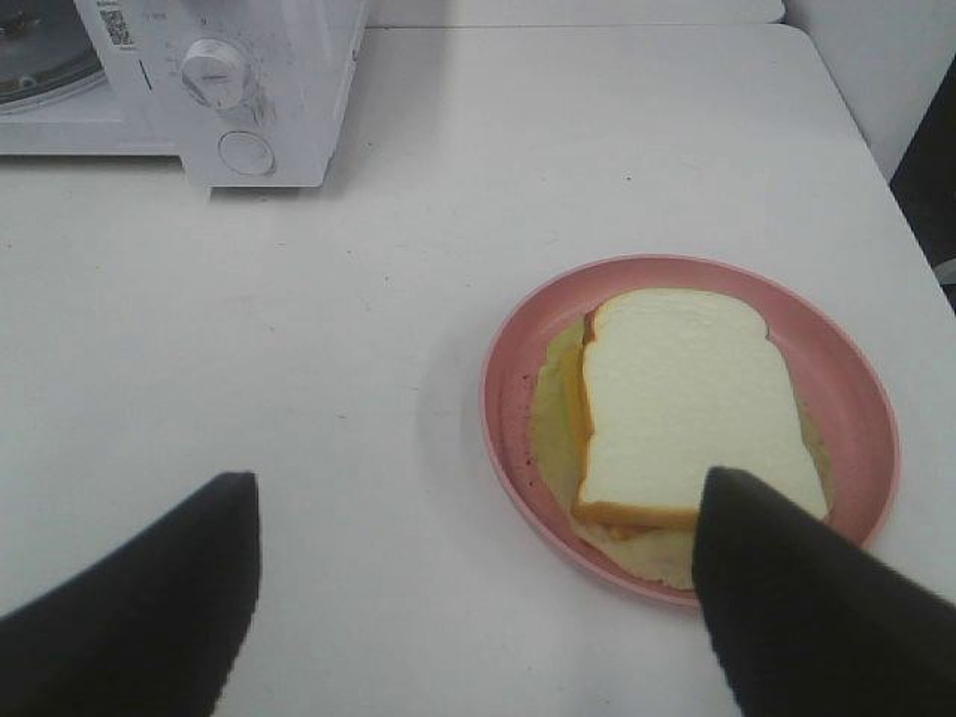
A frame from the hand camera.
approach-axis distance from the fingertips to the pink plate at pixel (516, 450) (metres) = 0.245
sideways offset of the pink plate at pixel (516, 450) from fingertips (metres) = right by 0.026
